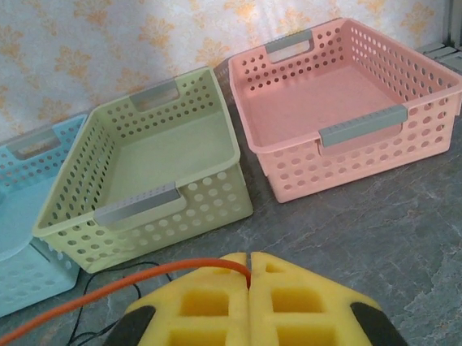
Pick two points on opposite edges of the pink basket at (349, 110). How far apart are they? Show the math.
Physical size: about 20.9 cm
Edges: (245, 132), (445, 68)
Size in the image = sqrt((445 - 245)^2 + (132 - 68)^2) = 210 px
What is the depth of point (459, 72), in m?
0.465
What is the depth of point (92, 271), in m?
0.337
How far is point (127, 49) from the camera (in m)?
0.504
